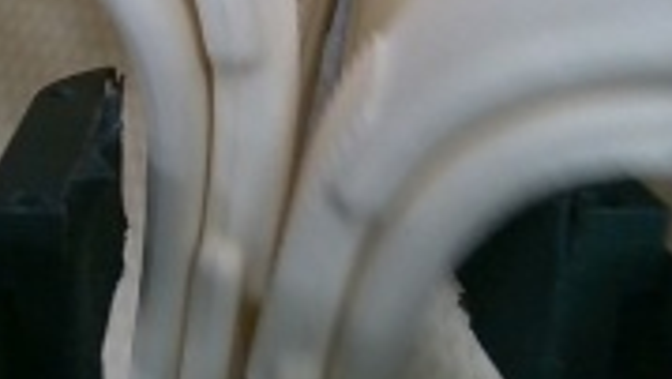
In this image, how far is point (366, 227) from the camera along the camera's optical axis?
80 mm

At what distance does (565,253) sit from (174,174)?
0.120 feet

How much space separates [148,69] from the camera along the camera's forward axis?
76mm

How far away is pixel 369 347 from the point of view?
85mm

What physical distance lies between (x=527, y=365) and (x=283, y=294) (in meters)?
0.02

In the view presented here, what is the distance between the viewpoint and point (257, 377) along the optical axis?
0.09m

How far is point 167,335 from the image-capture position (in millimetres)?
90

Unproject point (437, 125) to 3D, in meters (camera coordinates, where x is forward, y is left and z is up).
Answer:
(0.076, -0.009, 0.006)

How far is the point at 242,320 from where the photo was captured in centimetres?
9.0

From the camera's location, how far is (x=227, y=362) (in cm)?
9.2

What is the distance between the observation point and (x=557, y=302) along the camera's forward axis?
77 millimetres

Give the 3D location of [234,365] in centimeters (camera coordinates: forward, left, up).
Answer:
(9.3, 1.2, -1.9)

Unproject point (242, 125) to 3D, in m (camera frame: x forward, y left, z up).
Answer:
(0.079, 0.009, 0.006)

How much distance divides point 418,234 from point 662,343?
0.073ft

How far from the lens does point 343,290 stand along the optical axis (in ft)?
0.27
